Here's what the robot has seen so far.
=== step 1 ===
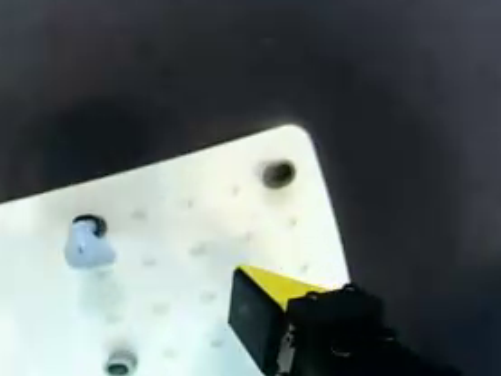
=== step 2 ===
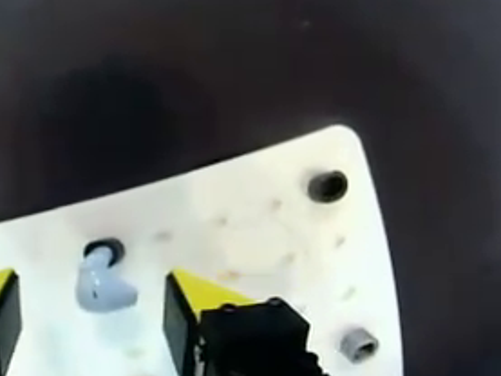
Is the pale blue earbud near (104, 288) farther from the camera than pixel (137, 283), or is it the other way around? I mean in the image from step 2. Pixel (137, 283) is farther.
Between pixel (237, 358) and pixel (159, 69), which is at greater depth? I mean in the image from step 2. Looks like pixel (159, 69).
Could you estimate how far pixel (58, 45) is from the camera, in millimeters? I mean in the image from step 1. The camera is 165 millimeters from pixel (58, 45).
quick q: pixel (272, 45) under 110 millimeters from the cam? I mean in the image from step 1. no
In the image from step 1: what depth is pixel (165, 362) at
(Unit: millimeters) Somewhere near 145 millimeters.
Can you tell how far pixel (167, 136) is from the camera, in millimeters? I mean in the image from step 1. Pixel (167, 136) sits about 165 millimeters away.
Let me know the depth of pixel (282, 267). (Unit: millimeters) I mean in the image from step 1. That's 157 millimeters.
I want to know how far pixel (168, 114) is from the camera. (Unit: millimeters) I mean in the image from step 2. The depth is 140 millimeters.
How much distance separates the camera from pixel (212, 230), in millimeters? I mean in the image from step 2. Roughly 132 millimeters.
